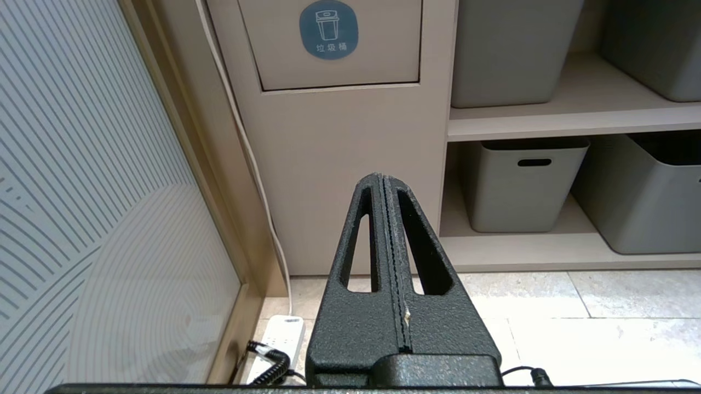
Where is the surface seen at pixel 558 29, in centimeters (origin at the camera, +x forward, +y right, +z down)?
(69.1, 40.8, -33.5)

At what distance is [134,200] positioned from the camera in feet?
1.741

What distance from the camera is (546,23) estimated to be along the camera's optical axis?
0.684 meters

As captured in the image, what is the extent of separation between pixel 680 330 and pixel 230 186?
1076 millimetres

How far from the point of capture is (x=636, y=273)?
0.950m

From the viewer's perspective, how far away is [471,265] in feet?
3.211

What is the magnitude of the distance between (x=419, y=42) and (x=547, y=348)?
0.730m

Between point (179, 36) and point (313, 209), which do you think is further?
point (313, 209)

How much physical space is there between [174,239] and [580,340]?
90.8 centimetres

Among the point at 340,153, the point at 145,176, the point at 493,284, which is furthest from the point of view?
the point at 493,284

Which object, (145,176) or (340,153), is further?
(340,153)

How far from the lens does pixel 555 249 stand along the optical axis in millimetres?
986

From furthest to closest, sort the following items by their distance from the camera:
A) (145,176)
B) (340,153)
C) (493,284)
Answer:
(493,284), (340,153), (145,176)

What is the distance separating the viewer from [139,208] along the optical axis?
54.1 centimetres

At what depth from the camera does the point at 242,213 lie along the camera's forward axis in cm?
81.9

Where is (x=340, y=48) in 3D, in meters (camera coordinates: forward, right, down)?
(0.633, -0.015, -0.269)

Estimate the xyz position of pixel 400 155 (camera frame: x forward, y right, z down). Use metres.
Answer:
(0.755, 0.108, -0.096)

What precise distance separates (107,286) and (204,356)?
314mm

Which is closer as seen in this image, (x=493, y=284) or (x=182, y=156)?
(x=182, y=156)

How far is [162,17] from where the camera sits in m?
0.564

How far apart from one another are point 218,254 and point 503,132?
65.7 cm

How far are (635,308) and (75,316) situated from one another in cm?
113.2

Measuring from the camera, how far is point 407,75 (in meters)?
0.656
